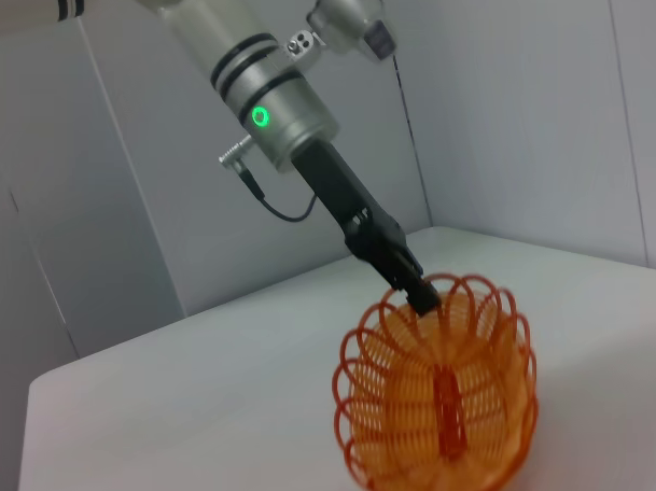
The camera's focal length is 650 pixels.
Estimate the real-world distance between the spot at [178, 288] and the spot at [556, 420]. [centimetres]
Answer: 58.0 centimetres
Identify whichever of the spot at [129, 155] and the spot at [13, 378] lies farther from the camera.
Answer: the spot at [13, 378]
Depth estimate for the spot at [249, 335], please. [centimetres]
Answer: 74.9 centimetres
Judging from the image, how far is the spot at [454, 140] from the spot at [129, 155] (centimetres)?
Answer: 42.1 centimetres
